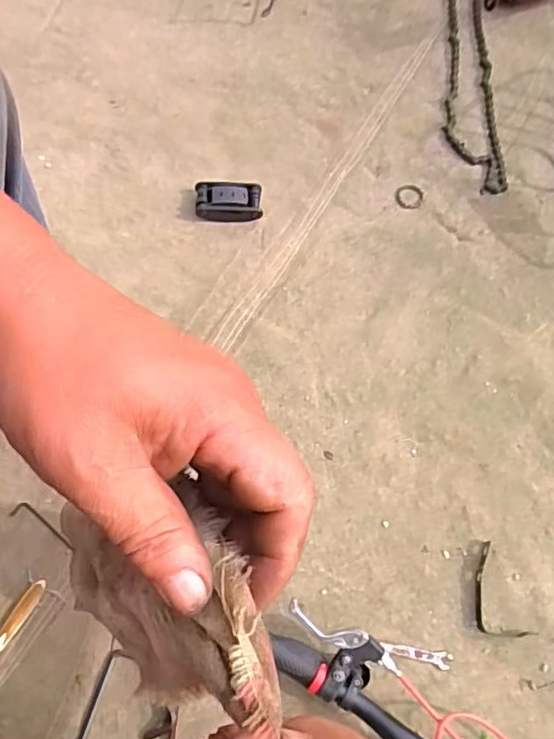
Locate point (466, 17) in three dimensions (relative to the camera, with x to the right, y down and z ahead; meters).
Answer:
(0.258, -0.480, 0.917)

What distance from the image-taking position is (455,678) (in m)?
0.642

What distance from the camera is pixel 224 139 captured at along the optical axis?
0.851 m

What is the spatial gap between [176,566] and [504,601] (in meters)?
0.603

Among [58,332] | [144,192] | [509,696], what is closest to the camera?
[58,332]

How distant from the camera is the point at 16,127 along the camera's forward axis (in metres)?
0.378

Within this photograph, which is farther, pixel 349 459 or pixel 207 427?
pixel 349 459

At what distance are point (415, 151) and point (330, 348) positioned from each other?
0.305 meters

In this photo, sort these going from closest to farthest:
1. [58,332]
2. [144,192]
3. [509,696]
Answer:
1. [58,332]
2. [509,696]
3. [144,192]

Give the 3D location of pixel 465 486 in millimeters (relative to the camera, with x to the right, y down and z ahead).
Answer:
(223, 142, 721)

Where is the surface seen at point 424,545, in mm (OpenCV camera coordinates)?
(170, 207, 691)

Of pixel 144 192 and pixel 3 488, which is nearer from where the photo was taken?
pixel 3 488

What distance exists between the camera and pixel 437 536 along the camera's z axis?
69.7 cm

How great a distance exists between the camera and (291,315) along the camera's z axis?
0.774m

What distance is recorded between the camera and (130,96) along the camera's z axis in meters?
0.866

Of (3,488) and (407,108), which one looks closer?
(3,488)

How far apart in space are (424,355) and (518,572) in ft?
0.911

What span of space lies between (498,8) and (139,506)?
0.968 meters

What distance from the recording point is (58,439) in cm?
17.5

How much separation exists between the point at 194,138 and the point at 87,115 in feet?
0.498

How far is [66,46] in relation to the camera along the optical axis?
2.911 feet

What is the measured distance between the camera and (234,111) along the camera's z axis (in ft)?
2.835

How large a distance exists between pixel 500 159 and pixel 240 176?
1.132 ft
